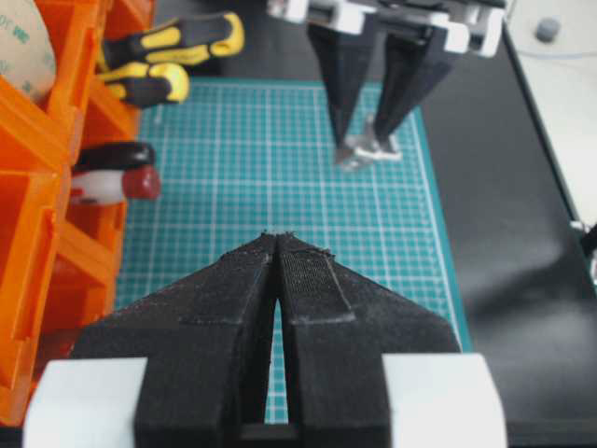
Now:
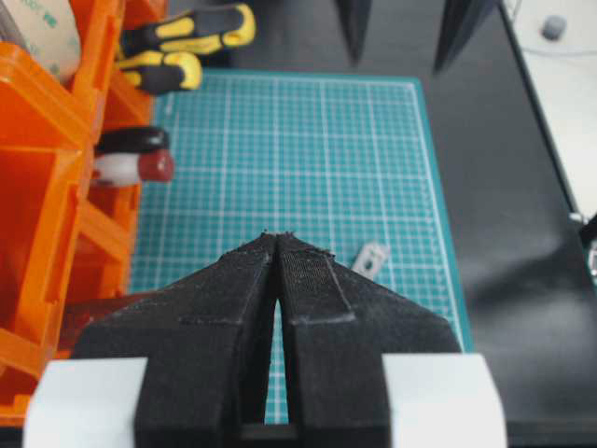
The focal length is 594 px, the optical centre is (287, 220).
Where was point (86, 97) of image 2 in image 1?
[62, 116]
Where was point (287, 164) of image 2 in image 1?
[280, 175]
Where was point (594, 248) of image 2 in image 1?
[595, 257]
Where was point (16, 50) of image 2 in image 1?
out of view
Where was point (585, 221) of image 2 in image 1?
[586, 229]
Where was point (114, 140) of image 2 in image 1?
[98, 156]
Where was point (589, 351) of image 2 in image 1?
[593, 364]
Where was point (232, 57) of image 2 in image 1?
[222, 65]
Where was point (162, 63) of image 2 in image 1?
[148, 74]
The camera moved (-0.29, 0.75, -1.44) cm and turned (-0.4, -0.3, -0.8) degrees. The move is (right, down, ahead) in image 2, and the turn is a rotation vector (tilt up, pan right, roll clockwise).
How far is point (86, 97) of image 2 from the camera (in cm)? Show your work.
In image 1: (62, 116)
Lens distortion: small
Without the rotation = (62, 116) rotated by (0.4, 0.3, 0.8) degrees = (67, 109)
Disparity in x = 67 - 86 = -19 px
Pixels from centre = 67 - 287 = -220 px
Depth = (focal length · move right - pixels from centre · move ahead) / disparity = (594 · (-0.29) - (-220) · (-1.44)) / (-19) = (-172.26 - 316.8) / (-19) = -489.06 / (-19) = 25.7 cm
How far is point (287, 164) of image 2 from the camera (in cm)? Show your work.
In image 1: (280, 175)
Lens distortion: small
Without the rotation = (280, 175) rotated by (0.4, 0.3, 0.8) degrees = (284, 171)
Disparity in y = 171 - 164 = 7 px, too small to triangulate
Depth by eye ≈ 56.3 cm
